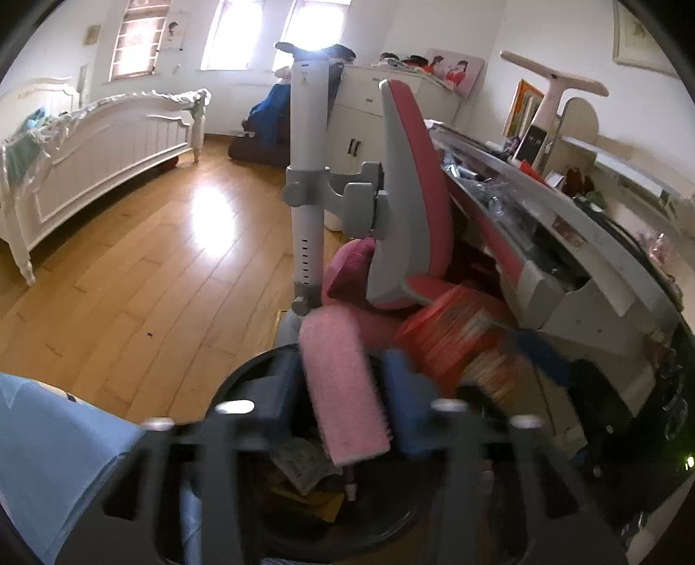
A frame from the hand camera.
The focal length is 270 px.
distance from camera to point (x=226, y=173)?
Roughly 194.8 cm.
Which one is less deep in the scene, point (x=341, y=211) or point (x=500, y=185)?
Point (x=500, y=185), it seems.
Which is further into the scene, point (x=119, y=330) or point (x=206, y=174)?
That would be point (x=206, y=174).
I want to know how far point (x=360, y=126) is from the camera.
Looks like 187.2 cm.
Estimate the distance from the camera to point (x=443, y=139).
Close to 60.3 cm.
